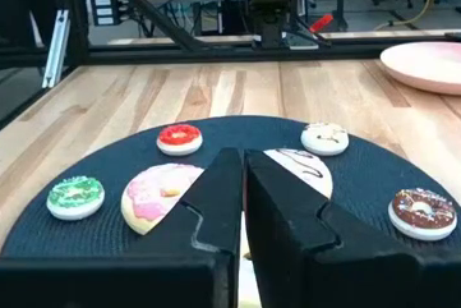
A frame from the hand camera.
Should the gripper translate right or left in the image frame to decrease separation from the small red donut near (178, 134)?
left
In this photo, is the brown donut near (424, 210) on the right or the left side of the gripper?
right
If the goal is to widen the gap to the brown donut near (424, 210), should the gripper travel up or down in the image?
up
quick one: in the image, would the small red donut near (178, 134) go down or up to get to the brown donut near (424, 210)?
down
